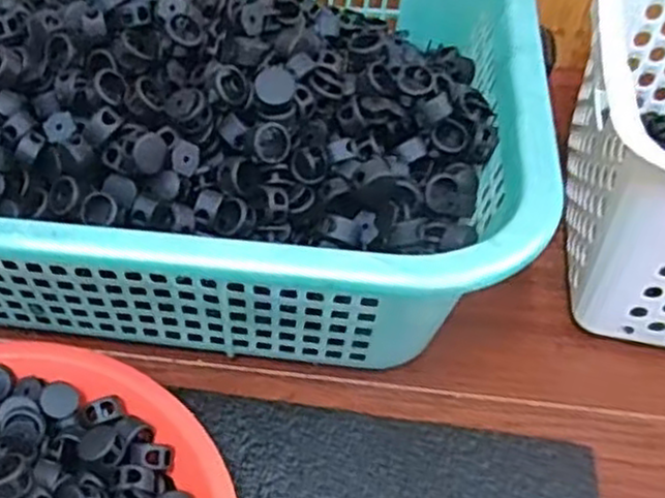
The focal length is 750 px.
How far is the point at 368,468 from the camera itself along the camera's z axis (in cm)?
31.7

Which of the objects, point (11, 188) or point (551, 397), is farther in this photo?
point (551, 397)

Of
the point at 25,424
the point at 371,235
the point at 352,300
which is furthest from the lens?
the point at 371,235

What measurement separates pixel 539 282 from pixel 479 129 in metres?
0.102

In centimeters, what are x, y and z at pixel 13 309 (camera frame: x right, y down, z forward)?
(-15.3, 2.8, 34.5)

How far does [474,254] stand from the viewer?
0.927 feet

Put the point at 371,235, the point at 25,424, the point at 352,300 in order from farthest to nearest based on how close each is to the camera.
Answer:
the point at 371,235
the point at 352,300
the point at 25,424

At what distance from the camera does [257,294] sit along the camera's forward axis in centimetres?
31.0

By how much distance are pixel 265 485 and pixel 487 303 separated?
0.536ft

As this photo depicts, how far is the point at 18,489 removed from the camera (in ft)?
0.788

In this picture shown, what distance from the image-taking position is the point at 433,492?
0.312 metres

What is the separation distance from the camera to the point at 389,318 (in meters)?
0.321

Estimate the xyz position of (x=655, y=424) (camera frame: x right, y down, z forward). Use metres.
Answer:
(0.144, 0.081, 0.359)

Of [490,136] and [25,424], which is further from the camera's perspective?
[490,136]

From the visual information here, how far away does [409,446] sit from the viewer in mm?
327

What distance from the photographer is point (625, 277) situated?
357 mm

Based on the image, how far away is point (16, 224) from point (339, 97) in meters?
0.155

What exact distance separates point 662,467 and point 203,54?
0.889 feet

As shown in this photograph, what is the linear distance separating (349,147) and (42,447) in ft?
0.609

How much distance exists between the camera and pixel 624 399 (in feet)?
1.209

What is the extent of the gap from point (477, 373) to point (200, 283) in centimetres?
14.8

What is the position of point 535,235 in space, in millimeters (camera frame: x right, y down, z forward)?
(71, -3, 289)

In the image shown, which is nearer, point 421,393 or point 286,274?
point 286,274
